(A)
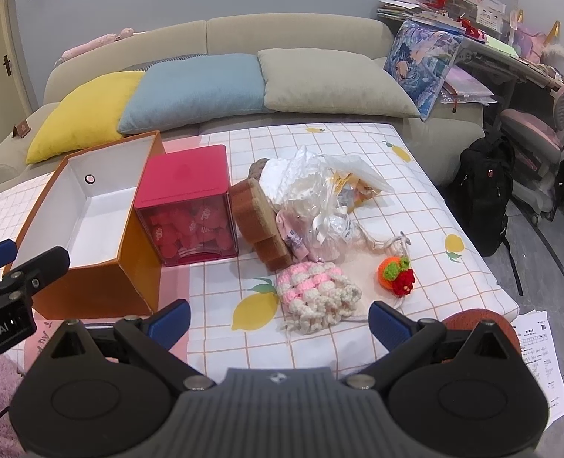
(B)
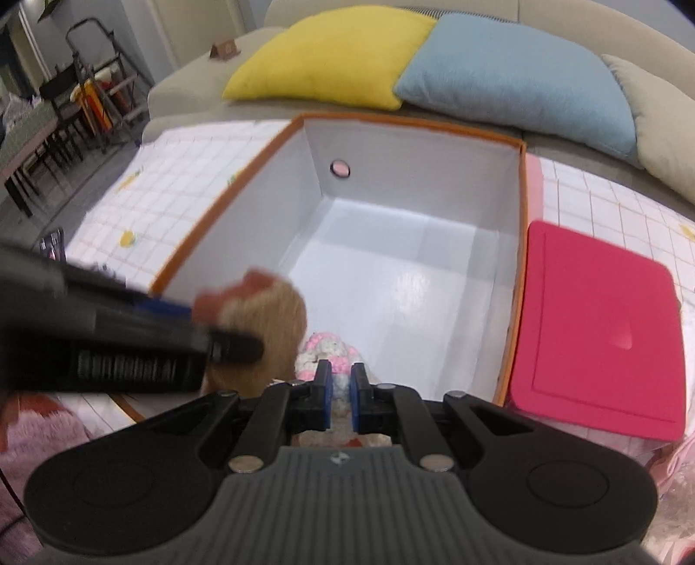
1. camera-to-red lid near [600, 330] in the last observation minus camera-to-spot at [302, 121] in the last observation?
-16.1 cm.
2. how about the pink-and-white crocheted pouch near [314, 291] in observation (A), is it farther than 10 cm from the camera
Yep.
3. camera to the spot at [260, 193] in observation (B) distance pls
26.4 cm.
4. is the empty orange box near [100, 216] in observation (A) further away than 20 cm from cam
Yep.
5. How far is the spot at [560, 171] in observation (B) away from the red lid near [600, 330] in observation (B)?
33.8 cm.
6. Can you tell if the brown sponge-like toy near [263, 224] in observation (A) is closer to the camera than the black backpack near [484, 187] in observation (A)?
Yep.
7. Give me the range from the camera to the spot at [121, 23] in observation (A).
99.4 cm.
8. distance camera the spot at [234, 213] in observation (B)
24.1 cm.
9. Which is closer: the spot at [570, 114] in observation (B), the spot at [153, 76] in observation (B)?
The spot at [570, 114] in observation (B).
